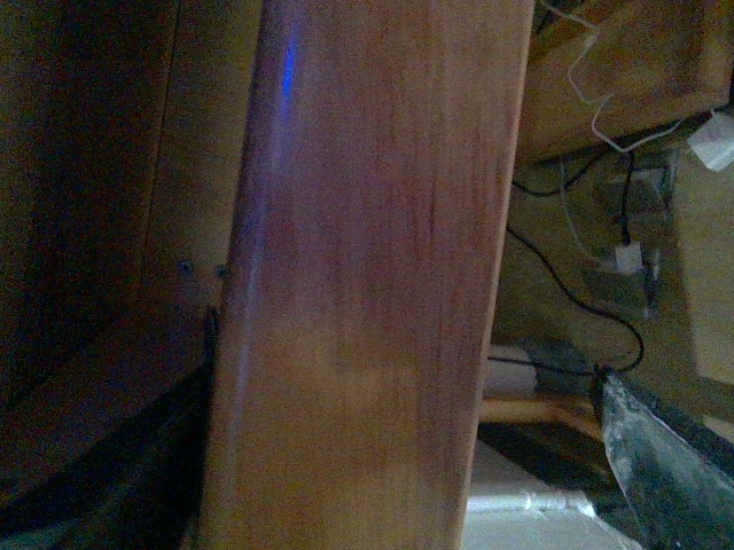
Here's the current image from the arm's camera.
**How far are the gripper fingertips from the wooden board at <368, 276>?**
3.7 centimeters, roughly.

